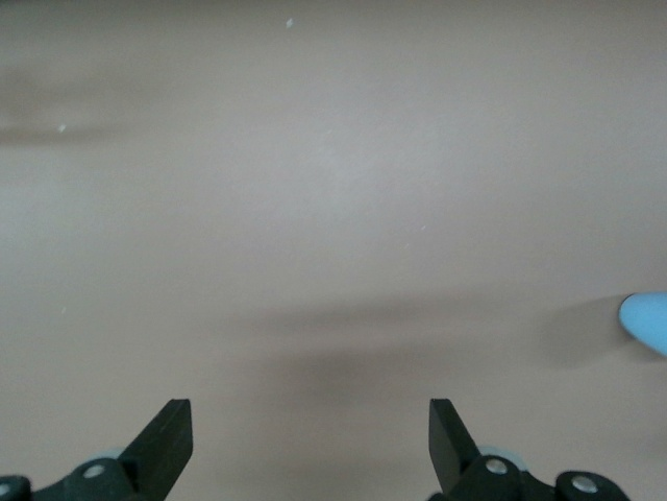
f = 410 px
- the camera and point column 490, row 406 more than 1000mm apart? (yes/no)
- no
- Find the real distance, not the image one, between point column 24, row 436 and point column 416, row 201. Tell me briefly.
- About 650mm.
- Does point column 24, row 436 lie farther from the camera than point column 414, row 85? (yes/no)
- yes
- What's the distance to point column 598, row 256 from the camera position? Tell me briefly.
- Depth: 513mm.
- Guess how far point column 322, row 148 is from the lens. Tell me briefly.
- Somewhere near 518mm.
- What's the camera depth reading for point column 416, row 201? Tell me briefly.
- I'd estimate 519mm.
